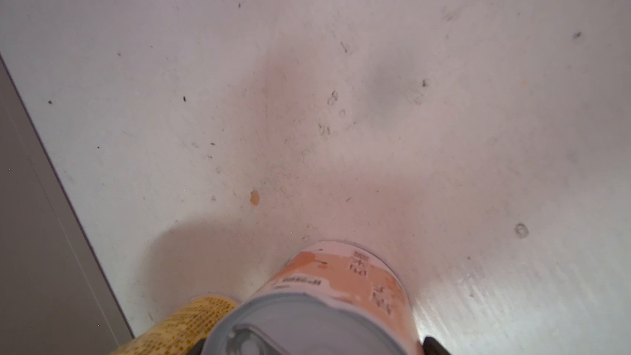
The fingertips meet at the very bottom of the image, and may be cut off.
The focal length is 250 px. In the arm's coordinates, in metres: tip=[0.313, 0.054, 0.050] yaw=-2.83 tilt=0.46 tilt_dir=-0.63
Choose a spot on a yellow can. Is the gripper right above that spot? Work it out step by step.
Yellow can: at (178, 326)
Spot straight below the gripper: (309, 352)
Error right in the picture ~ -0.071 m
Error up in the picture ~ -0.008 m, ignoring height (the point only appears above the landing spot because of the viewpoint)
Picture right, in the arm's axes = (cos(yaw), sin(yaw)) = (cos(-2.83), sin(-2.83)) = (-0.952, -0.307)
Picture up, in the arm's axes = (-sin(yaw), cos(yaw)) = (0.307, -0.952)
Move = error right * picture right + error up * picture up = -0.071 * (-0.952, -0.307) + (-0.008) * (0.307, -0.952) = (0.065, 0.029) m
Goal = tip + move = (0.313, 0.054) + (0.065, 0.029) = (0.378, 0.083) m
Length of the move = sqrt(0.065**2 + 0.029**2) = 0.071 m
Lined up (within 0.02 m)? 0.071 >= 0.02, so no
